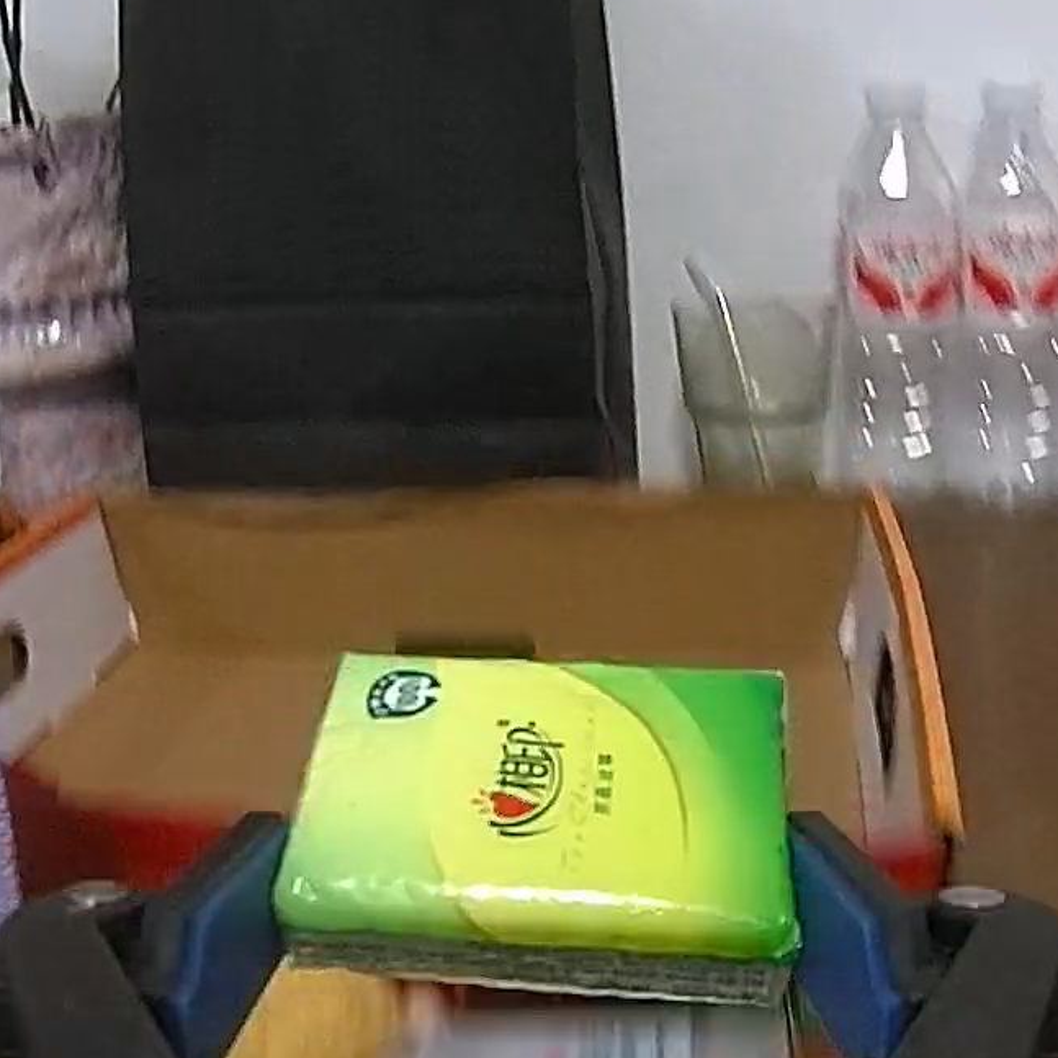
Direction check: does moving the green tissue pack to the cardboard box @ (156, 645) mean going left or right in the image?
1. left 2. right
1.

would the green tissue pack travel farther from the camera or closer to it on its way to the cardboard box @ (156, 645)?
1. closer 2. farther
2.

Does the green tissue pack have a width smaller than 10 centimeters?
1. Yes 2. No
1.

